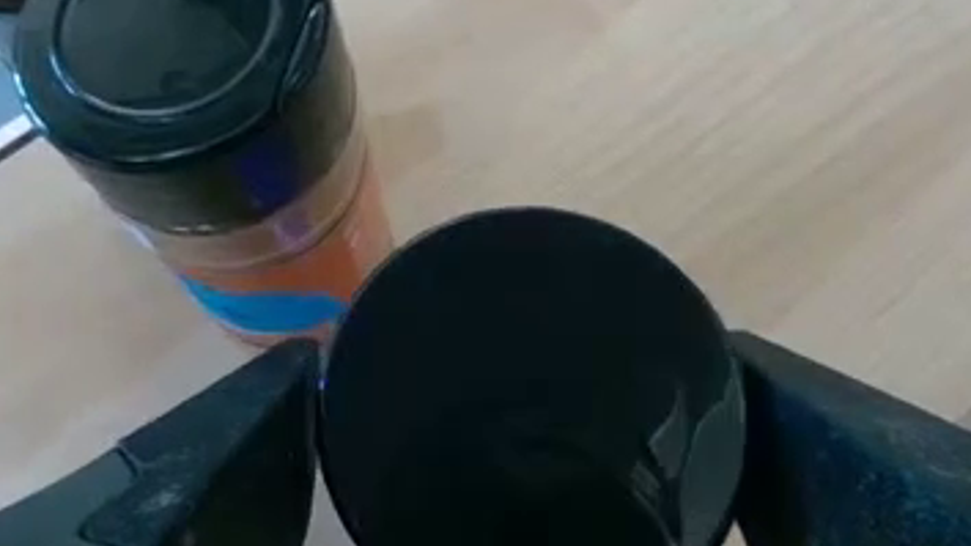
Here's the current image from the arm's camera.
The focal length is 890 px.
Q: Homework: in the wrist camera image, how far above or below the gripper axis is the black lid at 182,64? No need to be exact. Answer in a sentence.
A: It's 35 mm up.
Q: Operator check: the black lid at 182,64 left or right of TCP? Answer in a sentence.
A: I'm going with left.
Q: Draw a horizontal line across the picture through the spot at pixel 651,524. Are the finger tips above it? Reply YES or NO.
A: YES.
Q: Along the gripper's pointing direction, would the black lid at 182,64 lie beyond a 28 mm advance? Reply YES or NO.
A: NO
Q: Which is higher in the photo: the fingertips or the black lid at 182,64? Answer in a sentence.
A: The black lid at 182,64 is higher in the photo.
